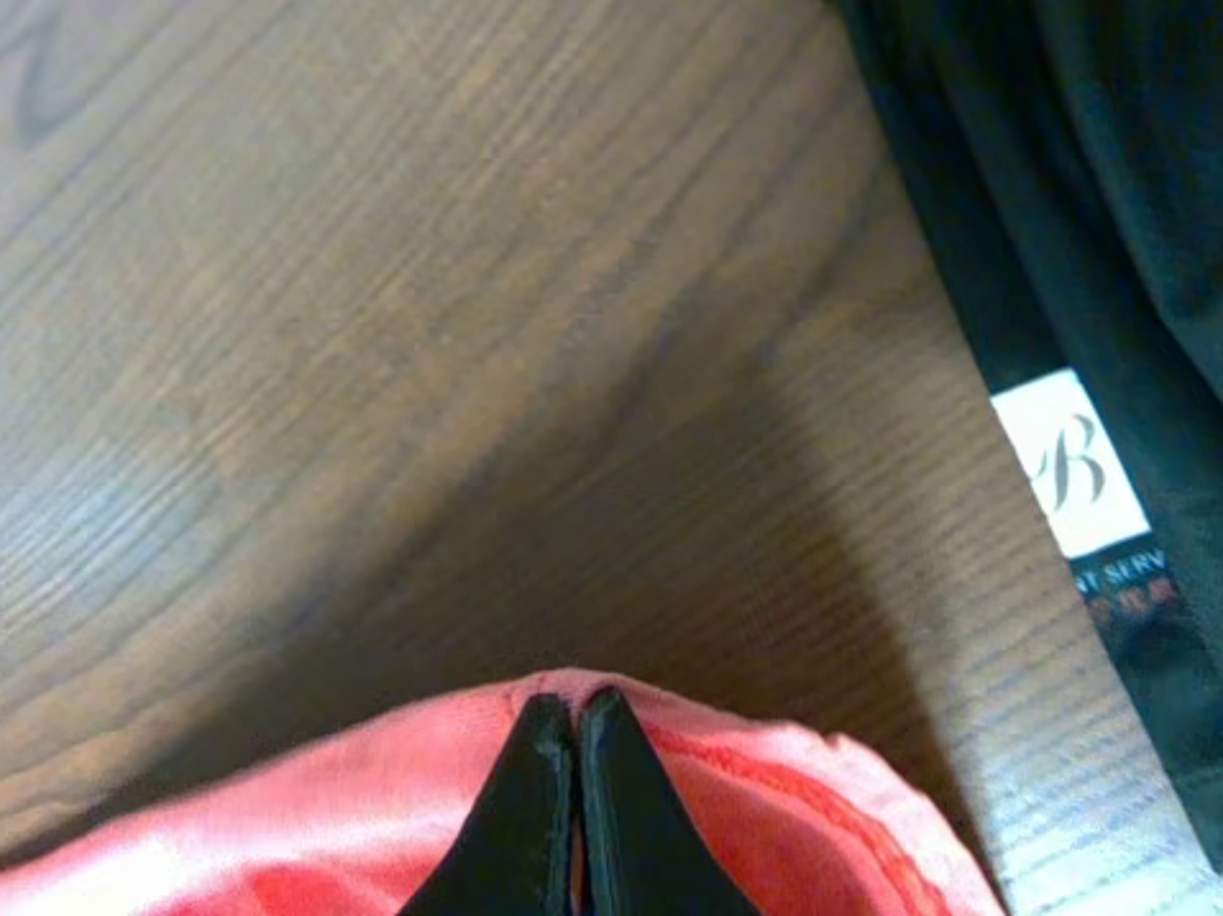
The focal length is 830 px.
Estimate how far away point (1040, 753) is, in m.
0.174
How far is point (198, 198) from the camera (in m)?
0.293
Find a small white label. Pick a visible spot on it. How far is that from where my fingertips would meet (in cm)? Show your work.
Where the fingertips would meet: at (569, 756), depth ≈ 9.5 cm
Small white label: at (1047, 413), depth ≈ 17.3 cm
Forward = object depth − fingertip depth = 17.3 − 9.5 = 7.8 cm
Right of the fingertips ≈ 10.0 cm
Down from the fingertips ≈ -4.3 cm
Distance = √(forward² + right² + down²) = √(7.8² + 10.0² + (-4.3)²) = 13.4 cm
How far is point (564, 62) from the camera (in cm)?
22.9
